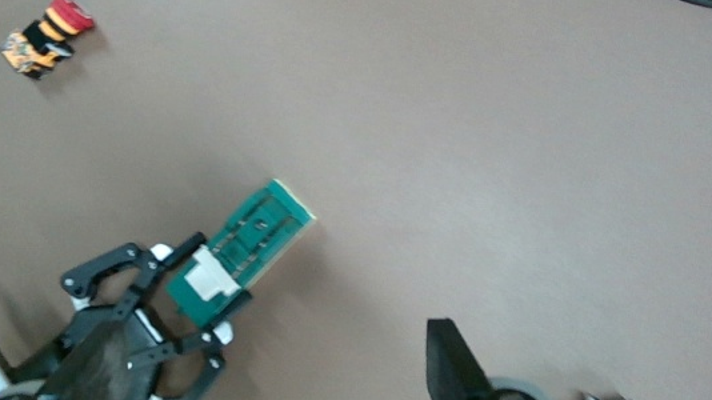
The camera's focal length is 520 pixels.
**Question:** How far ahead, along the approach direction, is the switch at column 254, row 247 from the gripper fingers?
(a) 44cm
(b) 21cm
**Answer:** b

**Question:** is it lined up with the switch at column 254, row 247 within 3cm or not
(a) Yes
(b) No
**Answer:** b

